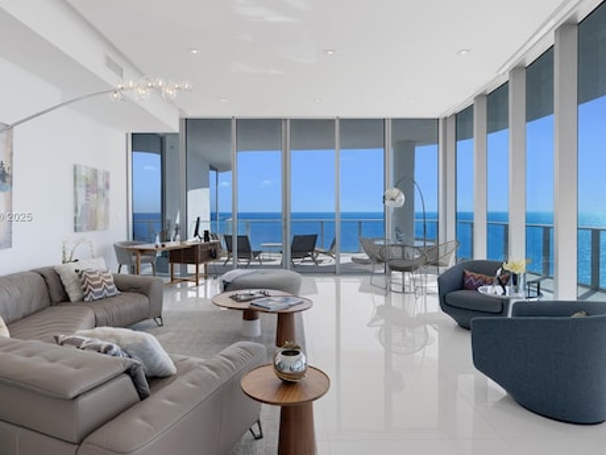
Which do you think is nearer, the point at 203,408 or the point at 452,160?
the point at 203,408

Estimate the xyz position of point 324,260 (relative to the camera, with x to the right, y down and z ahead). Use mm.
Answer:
(445, 693, 8133)

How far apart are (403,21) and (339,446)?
11.8ft

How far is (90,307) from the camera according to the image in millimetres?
3487

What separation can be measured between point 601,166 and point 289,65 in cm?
358

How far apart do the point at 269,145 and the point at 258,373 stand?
6.09 meters

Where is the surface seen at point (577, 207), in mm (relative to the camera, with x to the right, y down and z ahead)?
(2724, -203, 3907)

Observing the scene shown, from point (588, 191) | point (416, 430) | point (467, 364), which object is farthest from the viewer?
point (588, 191)

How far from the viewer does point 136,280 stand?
13.7ft

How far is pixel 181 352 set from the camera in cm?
348

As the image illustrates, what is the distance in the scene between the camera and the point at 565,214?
12.7 feet

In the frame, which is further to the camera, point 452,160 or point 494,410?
point 452,160

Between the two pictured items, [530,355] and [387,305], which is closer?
[530,355]

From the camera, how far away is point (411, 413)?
8.37 ft

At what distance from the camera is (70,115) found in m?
4.87

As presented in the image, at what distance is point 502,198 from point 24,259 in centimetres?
604

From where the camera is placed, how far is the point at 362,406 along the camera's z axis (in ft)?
8.60

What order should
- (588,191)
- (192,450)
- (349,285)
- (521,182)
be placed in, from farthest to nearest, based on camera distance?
(349,285) → (521,182) → (588,191) → (192,450)

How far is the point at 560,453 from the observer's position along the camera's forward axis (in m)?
2.17

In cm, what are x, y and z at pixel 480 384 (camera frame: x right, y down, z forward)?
(134, 119, 298)

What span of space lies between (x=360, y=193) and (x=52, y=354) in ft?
21.9

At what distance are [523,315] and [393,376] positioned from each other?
1.15 meters

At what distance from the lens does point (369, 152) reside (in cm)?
767
